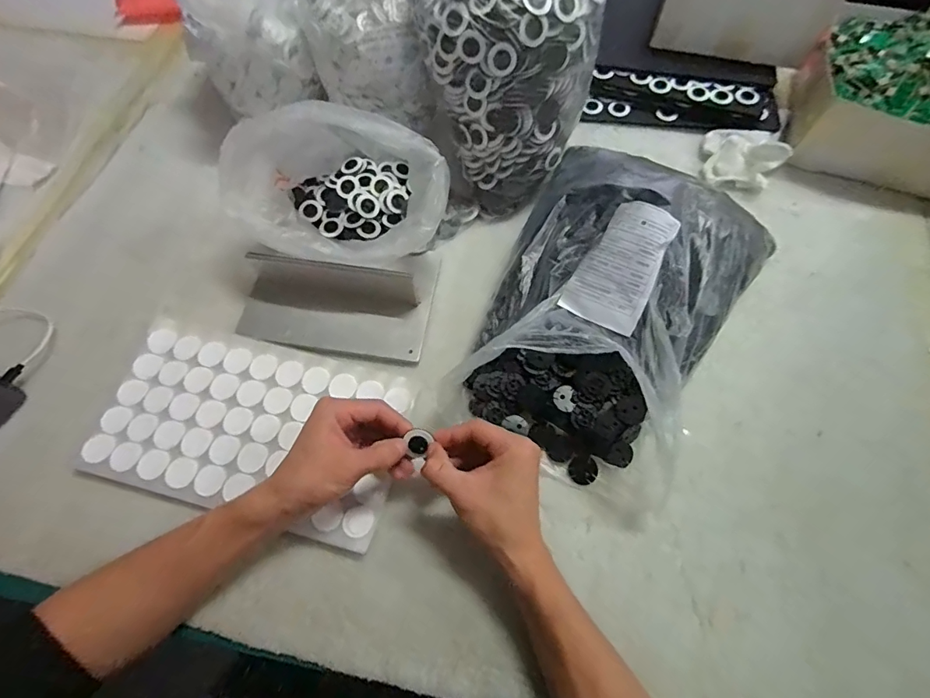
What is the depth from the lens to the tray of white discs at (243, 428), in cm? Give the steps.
Edge pixels: (107, 408), (389, 490)
Actual size parallel to the image plane ~ 28.8 cm
Apparent size = sqrt((389 - 107)**2 + (490 - 408)**2) = 294 px
Focal length ~ 450 px
Depth = focal length * actual size / apparent size = 450 * 28.8 / 294 = 44.1 cm
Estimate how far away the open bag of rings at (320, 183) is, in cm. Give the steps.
Edge pixels: (218, 178), (450, 178)
Actual size parallel to the image plane ~ 24.2 cm
Apparent size = 450 - 218 = 232 px
Depth = focal length * actual size / apparent size = 450 * 24.2 / 232 = 46.9 cm
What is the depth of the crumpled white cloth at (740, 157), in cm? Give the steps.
Edge pixels: (700, 143), (791, 155)
Actual size parallel to the image plane ~ 11.7 cm
Apparent size = sqrt((791 - 700)**2 + (155 - 143)**2) = 92 px
Depth = focal length * actual size / apparent size = 450 * 11.7 / 92 = 57.2 cm
